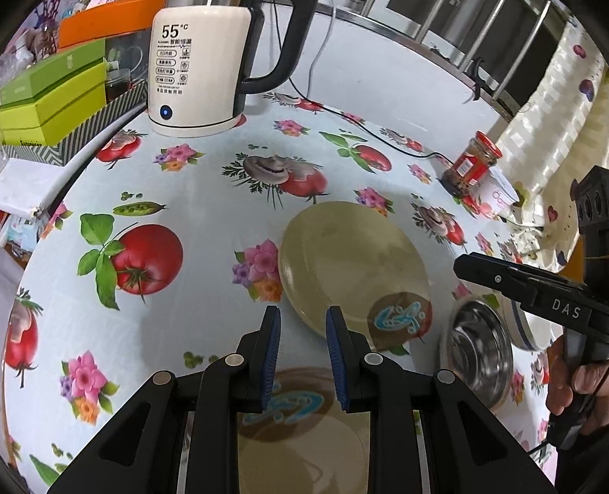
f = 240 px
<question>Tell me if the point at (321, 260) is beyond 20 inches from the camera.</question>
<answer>Nope</answer>
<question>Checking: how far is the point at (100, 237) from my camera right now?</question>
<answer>Roughly 16.0 centimeters</answer>
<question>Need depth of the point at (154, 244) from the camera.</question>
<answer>Roughly 17.6 centimeters</answer>
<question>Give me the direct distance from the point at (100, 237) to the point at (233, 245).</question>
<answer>Roughly 13.0 centimeters</answer>
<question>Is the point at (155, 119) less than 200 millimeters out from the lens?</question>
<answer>Nope</answer>
